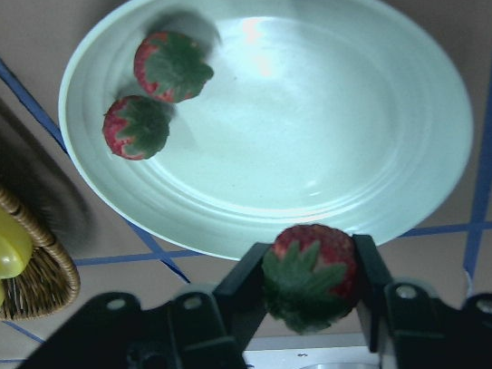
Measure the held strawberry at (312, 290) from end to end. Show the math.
True span ≈ 3.1 cm
Opposite edges: (307, 225), (316, 331)
Span in pixels = sqrt((316 - 307)^2 + (331 - 225)^2) = 106 px
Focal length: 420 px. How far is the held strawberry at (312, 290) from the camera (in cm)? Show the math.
Depth = focal length * true span / span in pixels = 420 * 3.1 / 106 = 12.3 cm
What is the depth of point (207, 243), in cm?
27.6
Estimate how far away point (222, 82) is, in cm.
20.1
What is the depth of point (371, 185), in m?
0.247
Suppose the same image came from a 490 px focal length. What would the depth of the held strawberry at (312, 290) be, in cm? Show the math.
Depth = focal length * true span / span in pixels = 490 * 3.1 / 106 = 14.3 cm
